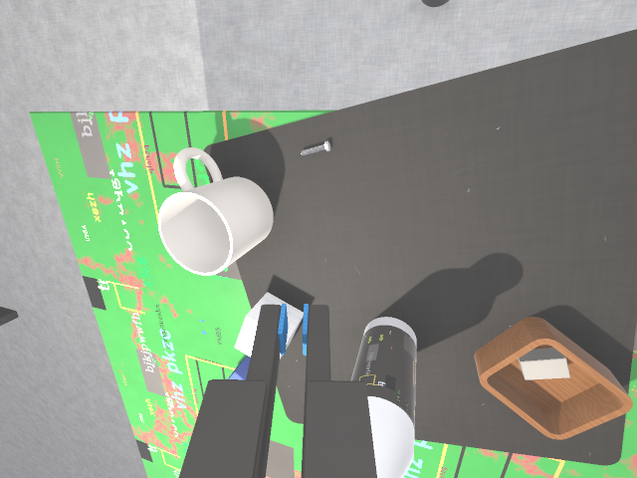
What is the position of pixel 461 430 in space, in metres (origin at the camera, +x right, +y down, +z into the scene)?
(0.169, 0.227, 0.352)

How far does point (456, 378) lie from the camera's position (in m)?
0.329

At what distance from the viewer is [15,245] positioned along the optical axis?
1.627 metres

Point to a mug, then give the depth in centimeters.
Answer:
(203, 227), 33.2 centimeters

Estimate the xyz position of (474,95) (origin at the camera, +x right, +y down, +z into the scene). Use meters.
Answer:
(0.123, -0.113, 0.234)

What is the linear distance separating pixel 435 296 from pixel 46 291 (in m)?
2.186

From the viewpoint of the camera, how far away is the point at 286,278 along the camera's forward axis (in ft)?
1.158

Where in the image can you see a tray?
(550, 397)

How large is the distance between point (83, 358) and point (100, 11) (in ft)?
6.120

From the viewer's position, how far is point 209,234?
0.336 m

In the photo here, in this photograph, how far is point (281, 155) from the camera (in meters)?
0.301

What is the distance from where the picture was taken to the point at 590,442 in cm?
30.6

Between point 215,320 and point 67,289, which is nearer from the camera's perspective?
point 215,320

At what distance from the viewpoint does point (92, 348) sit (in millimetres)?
1754

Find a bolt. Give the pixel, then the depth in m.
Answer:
[317, 148], 0.281 m

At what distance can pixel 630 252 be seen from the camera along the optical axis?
23.8 centimetres

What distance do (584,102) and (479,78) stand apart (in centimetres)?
7.5

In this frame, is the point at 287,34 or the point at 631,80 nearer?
the point at 631,80

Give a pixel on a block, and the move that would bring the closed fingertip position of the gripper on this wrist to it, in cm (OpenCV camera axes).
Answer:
(543, 364), offset (21.7, 8.3, 14.4)

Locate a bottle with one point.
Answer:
[389,391]

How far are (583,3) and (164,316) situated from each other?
1.032m

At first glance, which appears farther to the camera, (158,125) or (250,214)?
(158,125)
